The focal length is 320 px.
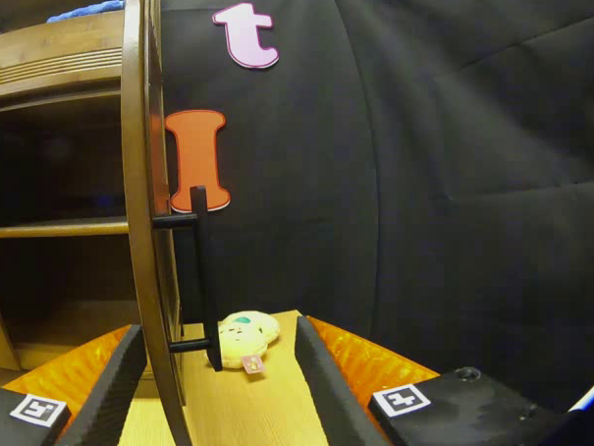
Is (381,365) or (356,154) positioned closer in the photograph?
(381,365)

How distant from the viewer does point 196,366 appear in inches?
25.51

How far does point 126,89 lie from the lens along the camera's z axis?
128mm

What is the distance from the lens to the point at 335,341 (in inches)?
5.17

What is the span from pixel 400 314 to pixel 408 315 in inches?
1.44

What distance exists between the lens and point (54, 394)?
6.6 cm

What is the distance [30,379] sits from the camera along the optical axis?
68 mm

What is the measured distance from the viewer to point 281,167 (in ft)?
3.123

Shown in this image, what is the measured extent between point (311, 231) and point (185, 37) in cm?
81.9

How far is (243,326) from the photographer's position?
28.16 inches

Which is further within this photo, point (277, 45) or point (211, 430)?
point (277, 45)

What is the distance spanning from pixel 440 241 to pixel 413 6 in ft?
2.751

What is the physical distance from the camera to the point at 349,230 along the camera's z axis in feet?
3.354

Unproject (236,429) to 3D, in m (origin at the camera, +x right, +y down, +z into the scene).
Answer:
(-0.070, 0.414, 0.435)

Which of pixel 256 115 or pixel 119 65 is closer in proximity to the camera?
pixel 119 65

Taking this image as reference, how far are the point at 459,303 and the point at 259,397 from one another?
0.603 metres

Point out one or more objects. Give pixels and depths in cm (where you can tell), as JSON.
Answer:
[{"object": "small plush toy", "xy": [247, 337], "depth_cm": 67.7}, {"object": "light wooden table", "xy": [257, 440]}]

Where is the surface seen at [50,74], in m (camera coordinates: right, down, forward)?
(-0.350, -0.250, 0.306)
